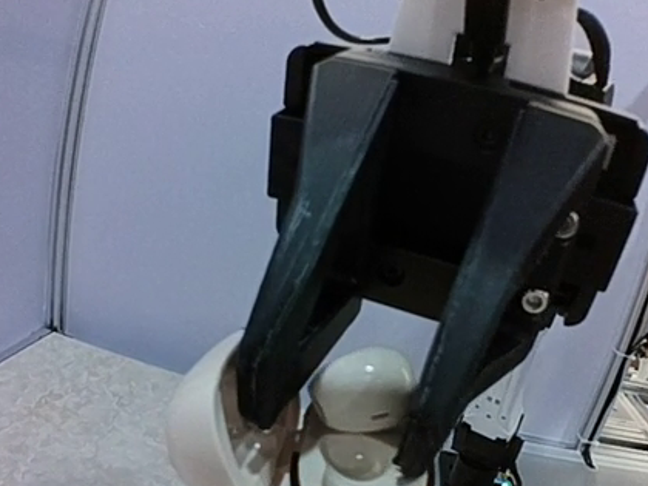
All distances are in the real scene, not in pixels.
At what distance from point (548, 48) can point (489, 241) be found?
0.062 m

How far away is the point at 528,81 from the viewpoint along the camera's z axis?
0.391 feet

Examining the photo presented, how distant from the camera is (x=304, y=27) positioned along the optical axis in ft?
2.584

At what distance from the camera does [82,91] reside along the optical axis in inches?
33.66

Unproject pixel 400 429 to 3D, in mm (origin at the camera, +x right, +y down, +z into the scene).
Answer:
(12, 30, 80)

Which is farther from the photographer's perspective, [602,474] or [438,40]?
[602,474]

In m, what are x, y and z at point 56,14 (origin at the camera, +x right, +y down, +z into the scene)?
(-0.446, -0.381, 0.743)

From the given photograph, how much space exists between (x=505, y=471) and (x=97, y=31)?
3.154ft

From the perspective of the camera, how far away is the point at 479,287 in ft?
0.262

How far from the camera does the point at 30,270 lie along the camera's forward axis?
2.785ft

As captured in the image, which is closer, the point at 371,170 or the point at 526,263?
the point at 526,263

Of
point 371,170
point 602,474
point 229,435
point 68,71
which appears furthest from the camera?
point 68,71

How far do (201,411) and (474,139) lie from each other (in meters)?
0.084

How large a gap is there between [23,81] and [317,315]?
0.822 meters

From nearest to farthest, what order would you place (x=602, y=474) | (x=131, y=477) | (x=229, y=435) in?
1. (x=229, y=435)
2. (x=131, y=477)
3. (x=602, y=474)

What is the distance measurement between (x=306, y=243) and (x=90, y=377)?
80.8 centimetres

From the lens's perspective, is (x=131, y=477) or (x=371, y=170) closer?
(x=371, y=170)

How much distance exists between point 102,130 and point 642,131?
909mm

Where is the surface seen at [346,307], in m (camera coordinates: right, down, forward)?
(0.005, 0.015, 0.119)

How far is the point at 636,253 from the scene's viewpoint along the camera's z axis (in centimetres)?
75.6

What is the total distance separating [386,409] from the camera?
8.1cm

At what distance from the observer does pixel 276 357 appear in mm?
77

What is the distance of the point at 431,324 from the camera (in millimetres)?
832
